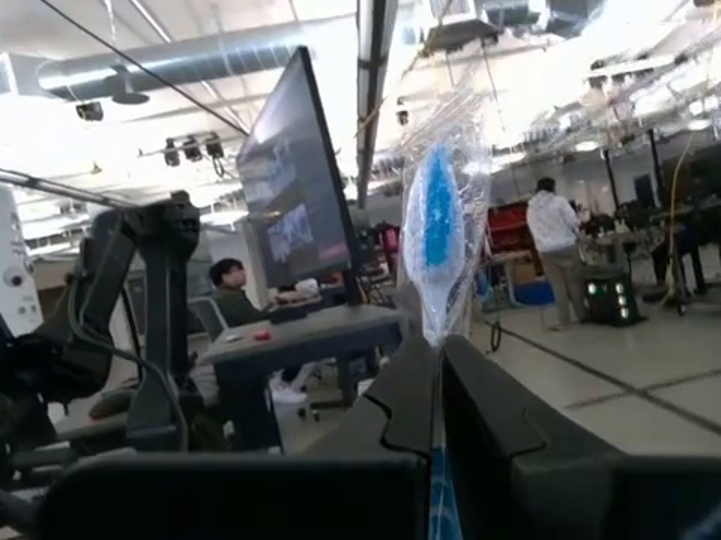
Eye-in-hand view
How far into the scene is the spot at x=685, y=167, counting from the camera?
Estimated at 160.5 inches.

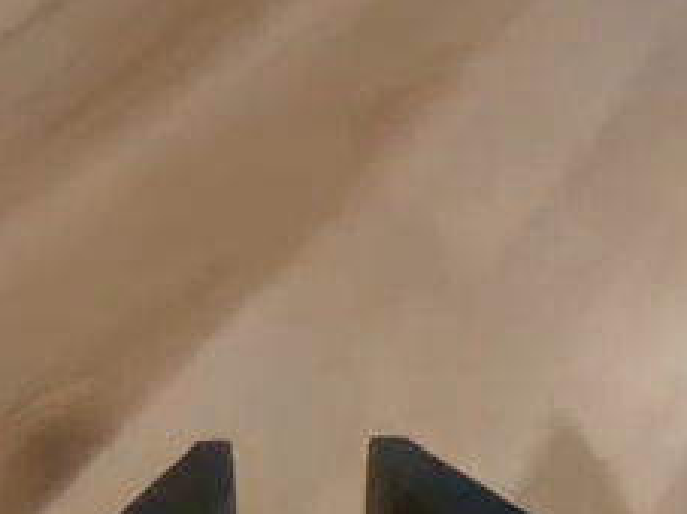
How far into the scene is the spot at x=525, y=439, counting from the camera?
Estimated at 10.5 inches.

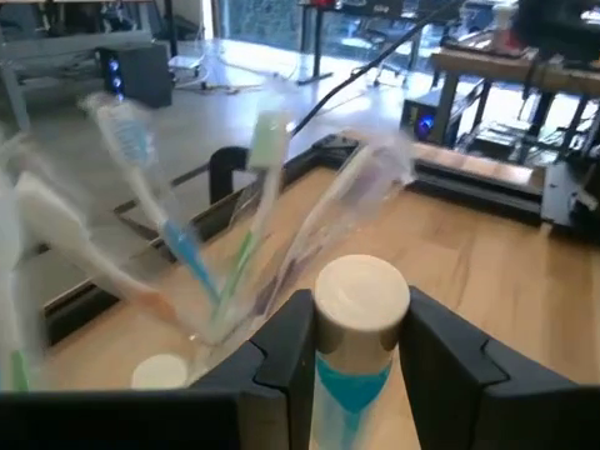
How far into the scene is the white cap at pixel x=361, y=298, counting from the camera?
Estimated at 3.5 inches.

